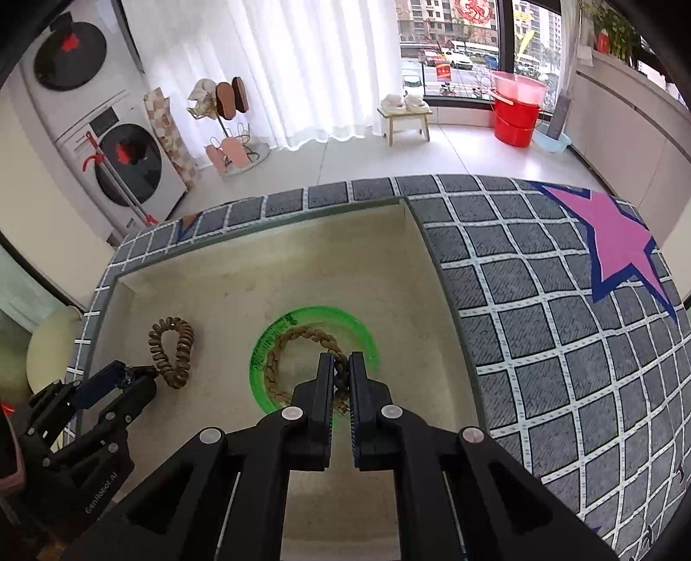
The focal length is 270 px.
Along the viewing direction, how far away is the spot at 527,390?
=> 4.7in
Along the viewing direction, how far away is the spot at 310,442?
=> 2.6in
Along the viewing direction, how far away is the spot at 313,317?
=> 6.2in
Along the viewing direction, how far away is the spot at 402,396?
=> 5.3in
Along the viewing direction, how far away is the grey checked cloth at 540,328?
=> 5.4in
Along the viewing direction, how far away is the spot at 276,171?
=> 54.1in
